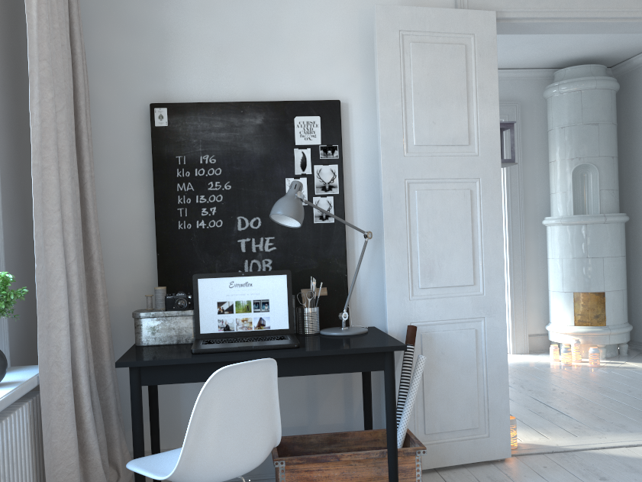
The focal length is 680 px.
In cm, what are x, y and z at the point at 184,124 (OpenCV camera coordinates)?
(-68, -57, 336)

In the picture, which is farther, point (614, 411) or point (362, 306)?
point (614, 411)

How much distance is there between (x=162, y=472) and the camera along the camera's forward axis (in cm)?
227

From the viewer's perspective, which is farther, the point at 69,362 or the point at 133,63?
the point at 133,63

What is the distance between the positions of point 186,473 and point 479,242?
200 centimetres

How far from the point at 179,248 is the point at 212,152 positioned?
1.66ft

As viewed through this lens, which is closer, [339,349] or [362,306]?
[339,349]

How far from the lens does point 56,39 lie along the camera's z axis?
2682mm

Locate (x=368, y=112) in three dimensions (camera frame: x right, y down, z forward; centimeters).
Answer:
(24, -66, 353)

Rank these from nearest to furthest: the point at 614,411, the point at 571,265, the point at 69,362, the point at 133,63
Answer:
the point at 69,362 < the point at 133,63 < the point at 614,411 < the point at 571,265

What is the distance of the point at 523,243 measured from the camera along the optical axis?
675 centimetres

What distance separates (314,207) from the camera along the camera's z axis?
3103mm

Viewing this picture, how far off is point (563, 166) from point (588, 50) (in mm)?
1050

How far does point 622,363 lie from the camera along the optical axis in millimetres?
6021

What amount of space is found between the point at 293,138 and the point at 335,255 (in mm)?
626

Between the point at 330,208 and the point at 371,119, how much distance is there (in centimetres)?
52

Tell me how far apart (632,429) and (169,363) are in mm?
2896

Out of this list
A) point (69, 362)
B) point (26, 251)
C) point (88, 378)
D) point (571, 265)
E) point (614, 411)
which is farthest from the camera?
point (571, 265)

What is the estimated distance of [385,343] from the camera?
2.82m

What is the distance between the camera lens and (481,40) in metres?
3.52

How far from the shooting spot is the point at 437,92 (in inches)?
136

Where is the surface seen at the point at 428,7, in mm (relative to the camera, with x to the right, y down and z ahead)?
(540, -1172, 3438)

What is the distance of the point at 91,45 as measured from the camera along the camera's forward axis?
3.36 metres
